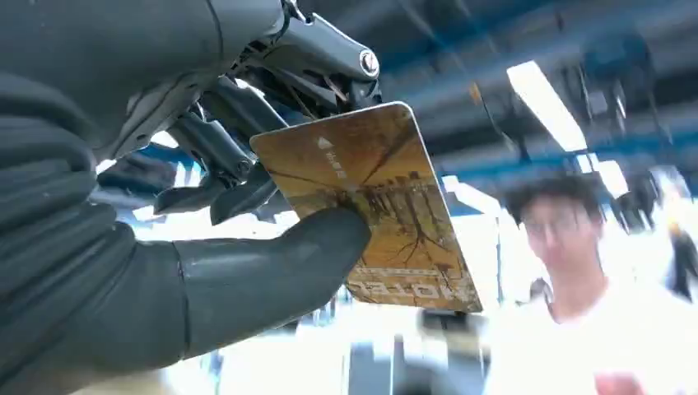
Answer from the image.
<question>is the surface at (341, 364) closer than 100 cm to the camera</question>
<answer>Yes.</answer>
